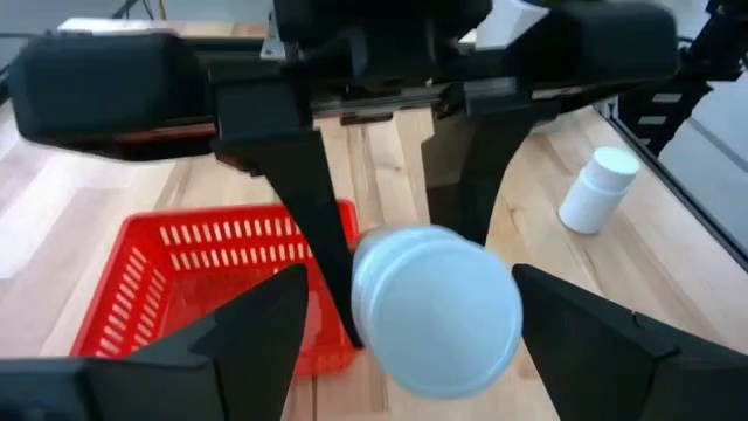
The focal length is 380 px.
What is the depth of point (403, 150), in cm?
42.2
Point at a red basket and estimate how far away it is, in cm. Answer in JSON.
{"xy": [193, 256], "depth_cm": 27.8}
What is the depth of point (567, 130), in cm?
48.0
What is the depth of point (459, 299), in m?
0.09
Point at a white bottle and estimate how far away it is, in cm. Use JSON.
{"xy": [435, 299], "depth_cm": 8.5}
